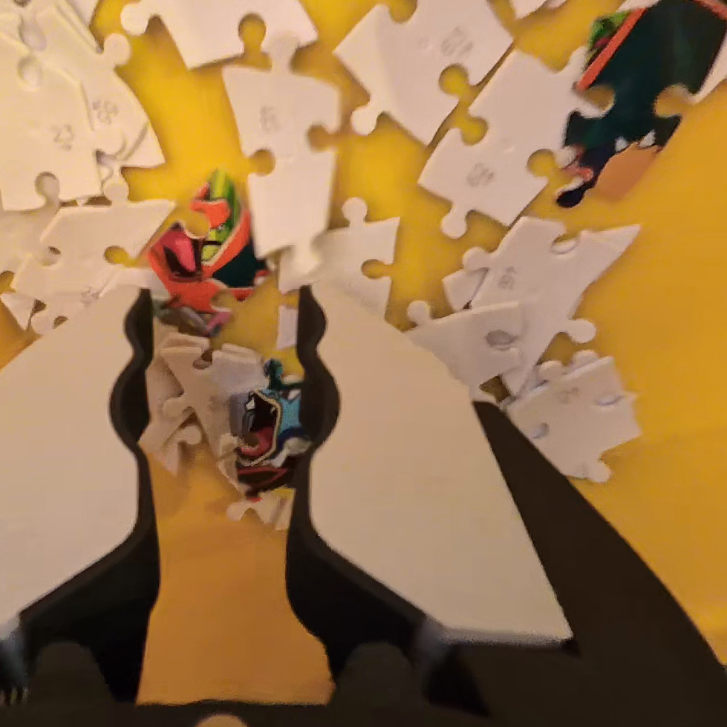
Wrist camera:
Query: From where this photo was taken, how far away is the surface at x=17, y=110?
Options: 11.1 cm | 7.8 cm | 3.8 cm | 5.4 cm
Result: 11.1 cm
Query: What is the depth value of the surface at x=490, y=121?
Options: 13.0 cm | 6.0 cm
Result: 13.0 cm
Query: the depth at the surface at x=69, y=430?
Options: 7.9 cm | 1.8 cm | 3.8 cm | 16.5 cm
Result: 7.9 cm
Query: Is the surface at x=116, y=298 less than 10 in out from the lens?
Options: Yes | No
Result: Yes
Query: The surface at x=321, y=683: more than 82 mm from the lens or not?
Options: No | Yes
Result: Yes
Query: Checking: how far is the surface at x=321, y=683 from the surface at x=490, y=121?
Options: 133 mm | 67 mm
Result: 133 mm
